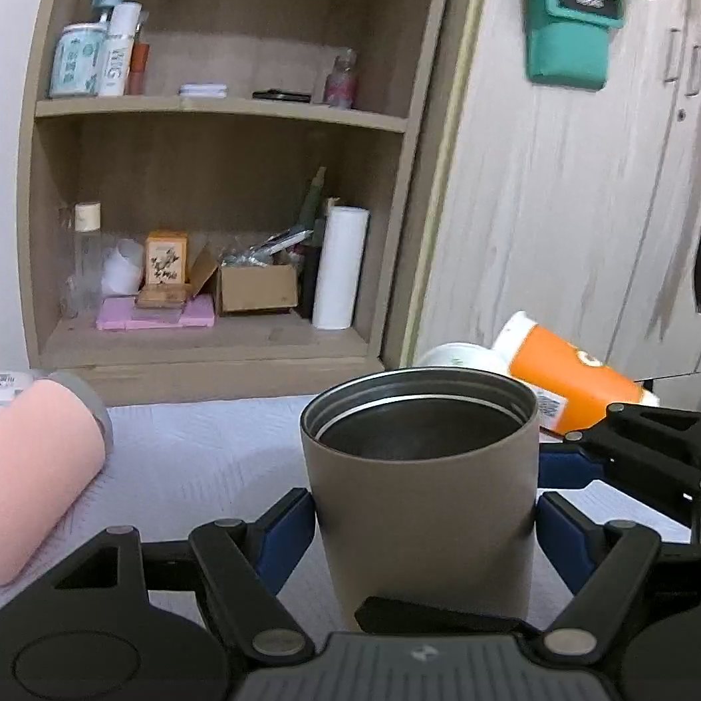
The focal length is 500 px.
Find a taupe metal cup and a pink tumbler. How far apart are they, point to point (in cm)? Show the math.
Taupe metal cup: at (442, 471), depth ~ 11.5 cm
Pink tumbler: at (14, 481), depth ~ 16.3 cm
Gap across the image ~ 18.7 cm
Depth gap = 16.3 - 11.5 = 4.8 cm
Distance = sqrt(gap across the image**2 + depth gap**2) = sqrt(18.7**2 + 4.8**2) = 19.3 cm
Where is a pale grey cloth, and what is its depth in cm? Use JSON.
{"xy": [183, 465], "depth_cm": 27.0}
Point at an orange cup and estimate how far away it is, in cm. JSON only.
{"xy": [575, 388], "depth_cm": 36.6}
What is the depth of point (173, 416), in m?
0.310
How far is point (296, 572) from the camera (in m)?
0.222
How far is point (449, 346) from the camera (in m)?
0.351
